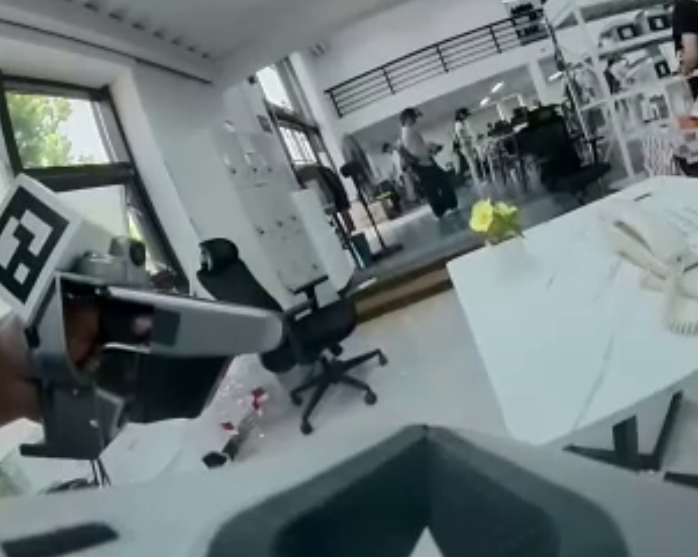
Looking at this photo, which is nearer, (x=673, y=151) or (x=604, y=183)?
(x=673, y=151)

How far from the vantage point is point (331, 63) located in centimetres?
467.0

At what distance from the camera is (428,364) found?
1.960m

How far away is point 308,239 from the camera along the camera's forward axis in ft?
10.337

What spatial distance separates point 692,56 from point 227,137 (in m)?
2.941

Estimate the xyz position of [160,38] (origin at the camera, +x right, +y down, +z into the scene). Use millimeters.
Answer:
(-1622, -1885, 2429)

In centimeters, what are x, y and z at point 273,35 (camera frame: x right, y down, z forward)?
(-81.9, -230.0, 299.7)

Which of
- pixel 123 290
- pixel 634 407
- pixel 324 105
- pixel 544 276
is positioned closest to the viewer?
pixel 123 290

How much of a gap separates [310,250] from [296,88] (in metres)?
3.211

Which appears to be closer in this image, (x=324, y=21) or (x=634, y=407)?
(x=634, y=407)

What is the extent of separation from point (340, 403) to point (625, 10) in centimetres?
420.7

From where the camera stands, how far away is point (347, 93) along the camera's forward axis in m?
4.781

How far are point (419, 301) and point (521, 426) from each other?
2.703 meters

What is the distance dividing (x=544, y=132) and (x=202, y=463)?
3.435 meters

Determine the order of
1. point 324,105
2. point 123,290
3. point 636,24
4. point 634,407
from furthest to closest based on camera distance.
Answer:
1. point 324,105
2. point 636,24
3. point 634,407
4. point 123,290

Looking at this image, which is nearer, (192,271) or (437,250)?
(192,271)

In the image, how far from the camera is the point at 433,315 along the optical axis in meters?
2.558

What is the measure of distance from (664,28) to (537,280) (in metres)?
3.495

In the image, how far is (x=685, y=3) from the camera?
0.928 metres

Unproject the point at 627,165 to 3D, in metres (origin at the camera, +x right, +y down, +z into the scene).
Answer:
(2.284, -0.956, 2.222)

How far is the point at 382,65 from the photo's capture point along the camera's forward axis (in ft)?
14.813

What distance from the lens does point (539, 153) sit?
269.3 cm

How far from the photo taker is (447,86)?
4.517 m
